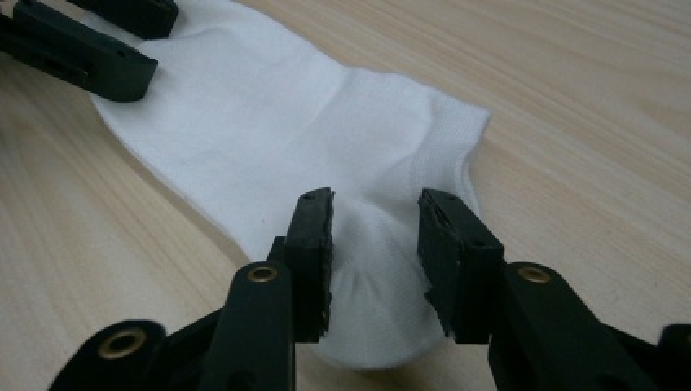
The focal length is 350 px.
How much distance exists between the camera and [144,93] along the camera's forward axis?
5.17 inches

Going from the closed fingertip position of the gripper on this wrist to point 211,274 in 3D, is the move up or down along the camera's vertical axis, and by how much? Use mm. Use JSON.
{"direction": "down", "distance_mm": 17}

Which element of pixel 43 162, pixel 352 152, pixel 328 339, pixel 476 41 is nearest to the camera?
pixel 328 339

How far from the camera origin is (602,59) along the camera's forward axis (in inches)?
5.98

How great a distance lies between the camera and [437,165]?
0.334 ft

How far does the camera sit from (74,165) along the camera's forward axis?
0.138 meters

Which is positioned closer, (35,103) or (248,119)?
(248,119)

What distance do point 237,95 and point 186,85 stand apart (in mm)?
21

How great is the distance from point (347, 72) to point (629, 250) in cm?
11.5

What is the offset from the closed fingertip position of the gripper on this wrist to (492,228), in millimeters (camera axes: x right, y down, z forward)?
(41, 3, 6)

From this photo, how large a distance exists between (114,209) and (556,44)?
195 mm

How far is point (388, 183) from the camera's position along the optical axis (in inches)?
4.04

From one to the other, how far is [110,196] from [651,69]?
22.4cm

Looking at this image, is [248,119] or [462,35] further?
[462,35]

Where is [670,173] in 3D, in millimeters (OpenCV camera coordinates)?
(117, -8, 125)

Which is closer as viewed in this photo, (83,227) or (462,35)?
(83,227)

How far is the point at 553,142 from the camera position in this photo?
0.133 metres

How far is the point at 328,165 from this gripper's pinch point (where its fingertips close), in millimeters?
23

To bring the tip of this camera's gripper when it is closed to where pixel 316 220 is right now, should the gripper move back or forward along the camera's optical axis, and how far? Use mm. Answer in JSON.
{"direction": "back", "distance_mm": 33}

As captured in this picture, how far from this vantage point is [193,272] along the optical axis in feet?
0.382

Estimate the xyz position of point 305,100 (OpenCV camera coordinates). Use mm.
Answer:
(-14, -36, 133)

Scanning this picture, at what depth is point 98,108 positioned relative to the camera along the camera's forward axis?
13.8 centimetres

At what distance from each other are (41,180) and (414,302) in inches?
5.75

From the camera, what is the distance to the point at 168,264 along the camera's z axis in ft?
0.387

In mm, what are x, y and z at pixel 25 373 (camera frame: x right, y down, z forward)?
(-94, 53, 104)

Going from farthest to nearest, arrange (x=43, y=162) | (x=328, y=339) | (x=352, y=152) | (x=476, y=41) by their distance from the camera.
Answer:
(x=476, y=41)
(x=43, y=162)
(x=352, y=152)
(x=328, y=339)

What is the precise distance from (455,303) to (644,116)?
12.6cm
